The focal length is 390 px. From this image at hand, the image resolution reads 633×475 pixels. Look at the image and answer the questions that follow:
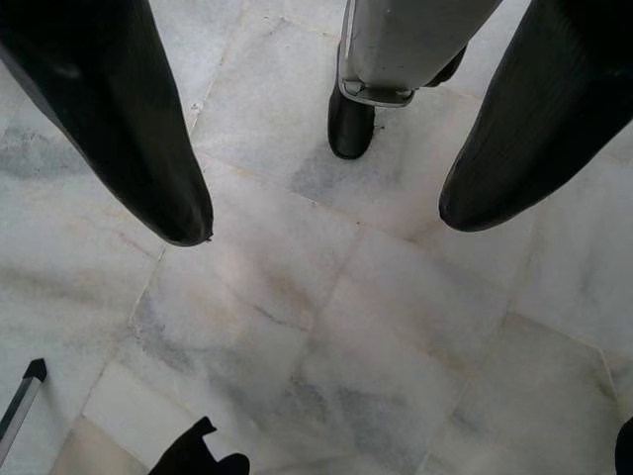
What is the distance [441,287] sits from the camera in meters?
0.640

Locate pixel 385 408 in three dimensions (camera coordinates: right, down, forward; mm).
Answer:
(114, 280, 655)

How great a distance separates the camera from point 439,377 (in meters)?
0.650

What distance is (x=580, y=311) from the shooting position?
25.13 inches

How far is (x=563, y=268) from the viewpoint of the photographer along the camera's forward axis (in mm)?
635

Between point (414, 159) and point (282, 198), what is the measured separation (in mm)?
220

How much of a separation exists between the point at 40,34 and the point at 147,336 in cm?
68.0

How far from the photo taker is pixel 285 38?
0.621 m

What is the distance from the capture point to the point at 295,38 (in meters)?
0.621

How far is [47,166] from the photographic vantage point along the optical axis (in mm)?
658

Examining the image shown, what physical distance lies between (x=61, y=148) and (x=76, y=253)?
0.178 m

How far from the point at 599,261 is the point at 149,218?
743 millimetres

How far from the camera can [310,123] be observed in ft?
2.057

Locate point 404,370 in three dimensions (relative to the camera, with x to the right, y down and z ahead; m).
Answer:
(0.145, 0.215, 0.650)

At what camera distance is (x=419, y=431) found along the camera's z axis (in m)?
0.657

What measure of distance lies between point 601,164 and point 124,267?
0.799 metres

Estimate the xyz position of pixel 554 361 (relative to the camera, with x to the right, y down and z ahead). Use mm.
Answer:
(394, 200, 645)

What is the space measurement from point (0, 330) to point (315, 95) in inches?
26.32
